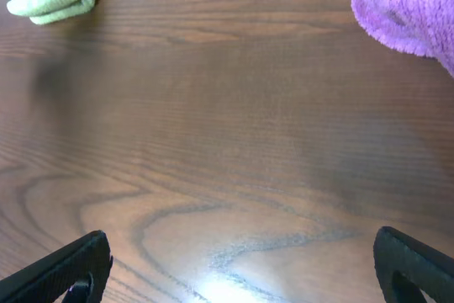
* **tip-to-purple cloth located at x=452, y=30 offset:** right: 12.2 cm, up: 6.9 cm, forward: 9.7 cm
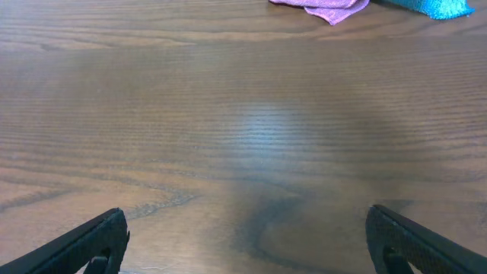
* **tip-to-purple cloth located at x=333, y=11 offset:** right: 10.7 cm, up: 8.5 cm, forward: 25.2 cm
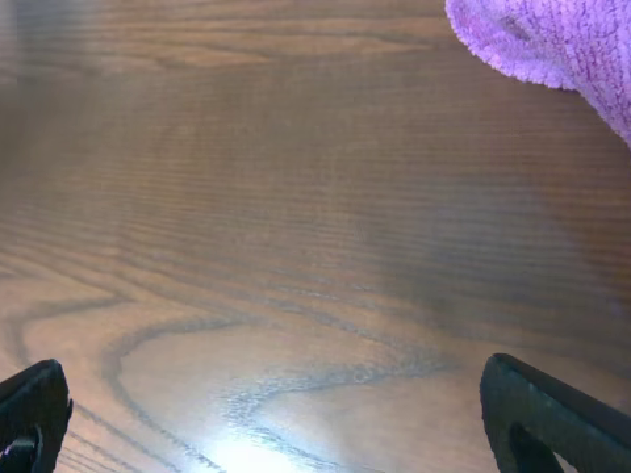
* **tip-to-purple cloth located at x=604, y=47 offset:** right: 12.3 cm, up: 6.9 cm, forward: 9.7 cm
